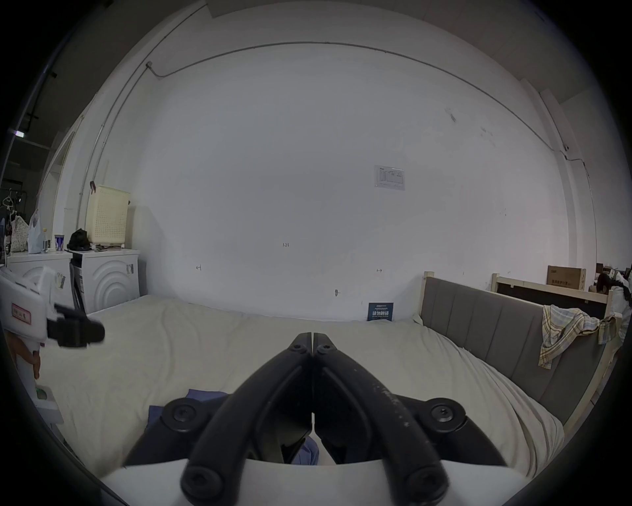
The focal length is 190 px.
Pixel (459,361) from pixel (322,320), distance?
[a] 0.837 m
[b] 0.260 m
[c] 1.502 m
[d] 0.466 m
a
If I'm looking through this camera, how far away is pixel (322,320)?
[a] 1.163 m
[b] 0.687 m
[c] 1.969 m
a
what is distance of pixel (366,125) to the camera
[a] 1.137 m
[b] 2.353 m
a
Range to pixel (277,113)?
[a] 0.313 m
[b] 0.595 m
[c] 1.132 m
c
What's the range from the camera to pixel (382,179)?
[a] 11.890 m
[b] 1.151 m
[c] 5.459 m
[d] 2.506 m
b
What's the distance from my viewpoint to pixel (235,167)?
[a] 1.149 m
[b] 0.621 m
a
